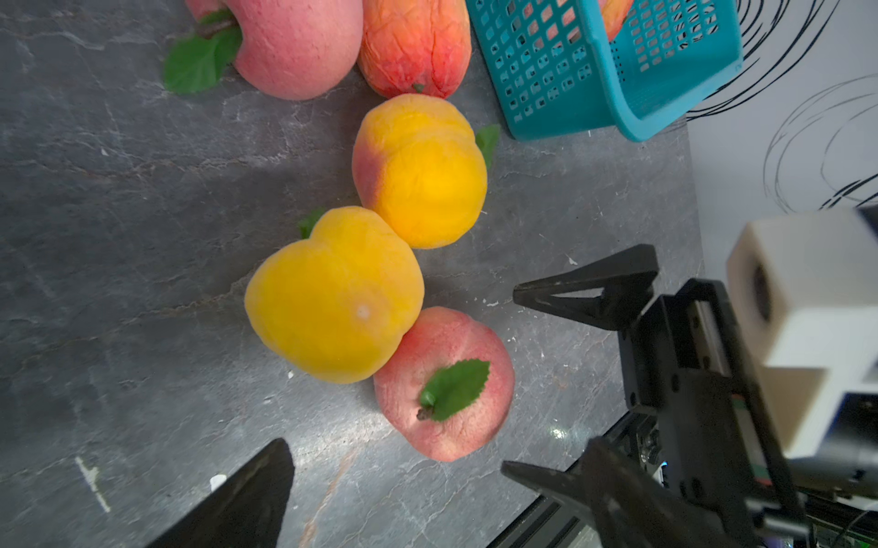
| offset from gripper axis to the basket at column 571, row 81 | Right 9 cm, up 11 cm. |
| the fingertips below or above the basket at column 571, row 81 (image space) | Below. |
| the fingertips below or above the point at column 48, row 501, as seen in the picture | Above. |
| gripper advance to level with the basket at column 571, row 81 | 18 cm. |
